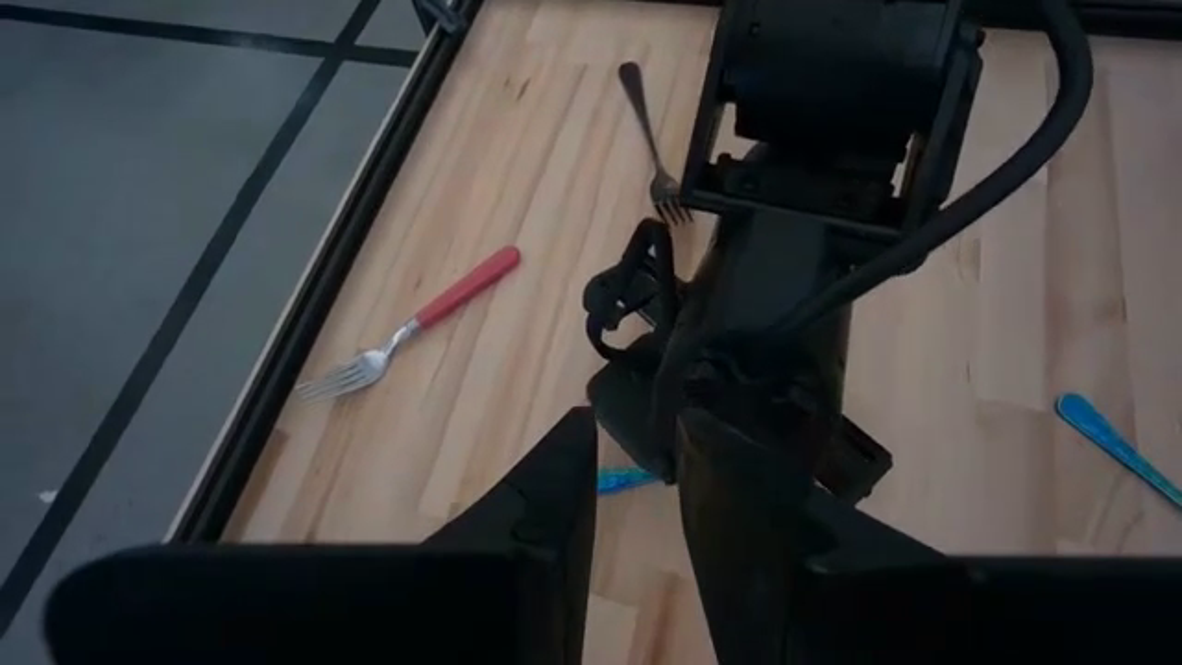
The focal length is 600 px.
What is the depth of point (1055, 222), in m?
0.44
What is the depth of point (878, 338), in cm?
41.9
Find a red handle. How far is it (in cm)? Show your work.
Pixel: (503, 261)
Edges: (419, 322), (518, 250)
Size in the image = √((518 − 419)² + (322 − 250)²) = 122 px
Actual size ≈ 9.5 cm
Distance from the camera = focal length × actual size ÷ size in the image = 600 × 9.5 ÷ 122 = 46.7 cm
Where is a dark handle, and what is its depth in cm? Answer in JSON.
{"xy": [630, 71], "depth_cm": 55.1}
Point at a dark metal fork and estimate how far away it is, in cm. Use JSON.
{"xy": [662, 194], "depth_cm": 48.7}
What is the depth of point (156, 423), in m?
1.42
